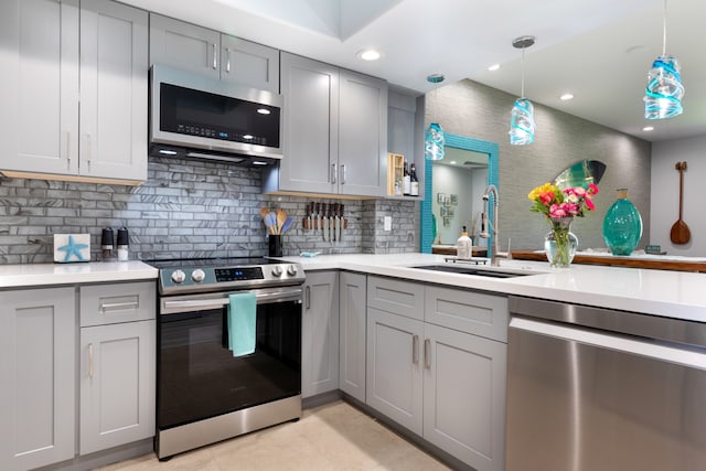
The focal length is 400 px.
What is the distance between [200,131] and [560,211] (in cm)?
203

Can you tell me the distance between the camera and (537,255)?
3.69 m

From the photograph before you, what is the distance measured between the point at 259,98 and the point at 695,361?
7.91 ft

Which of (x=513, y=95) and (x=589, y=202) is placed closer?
(x=589, y=202)

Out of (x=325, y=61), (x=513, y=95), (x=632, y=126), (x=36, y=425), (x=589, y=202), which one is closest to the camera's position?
(x=36, y=425)

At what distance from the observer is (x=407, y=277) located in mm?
2098

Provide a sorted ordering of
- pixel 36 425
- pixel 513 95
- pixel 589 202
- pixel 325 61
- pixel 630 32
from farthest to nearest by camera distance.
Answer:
pixel 513 95
pixel 630 32
pixel 325 61
pixel 589 202
pixel 36 425

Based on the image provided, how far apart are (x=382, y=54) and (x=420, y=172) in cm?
107

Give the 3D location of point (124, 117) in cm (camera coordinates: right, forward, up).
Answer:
(-123, 216, 63)

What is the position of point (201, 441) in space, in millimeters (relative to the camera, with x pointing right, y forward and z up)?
(-787, 2086, -1070)

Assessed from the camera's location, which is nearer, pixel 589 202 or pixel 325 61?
pixel 589 202

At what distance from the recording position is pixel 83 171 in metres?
2.06

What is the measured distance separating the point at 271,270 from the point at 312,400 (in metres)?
0.95

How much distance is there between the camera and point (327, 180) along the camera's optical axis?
290 centimetres

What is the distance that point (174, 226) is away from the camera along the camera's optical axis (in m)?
2.58

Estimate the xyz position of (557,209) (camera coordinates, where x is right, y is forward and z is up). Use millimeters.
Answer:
(1085, 2133, 140)

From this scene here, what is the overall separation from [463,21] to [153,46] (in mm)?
1735

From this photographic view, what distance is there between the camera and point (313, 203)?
320cm

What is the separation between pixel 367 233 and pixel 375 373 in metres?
1.36

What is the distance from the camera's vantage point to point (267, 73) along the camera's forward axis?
103 inches

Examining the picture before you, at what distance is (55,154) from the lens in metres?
1.99

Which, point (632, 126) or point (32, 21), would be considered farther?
point (632, 126)

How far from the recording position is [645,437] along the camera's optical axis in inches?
47.7
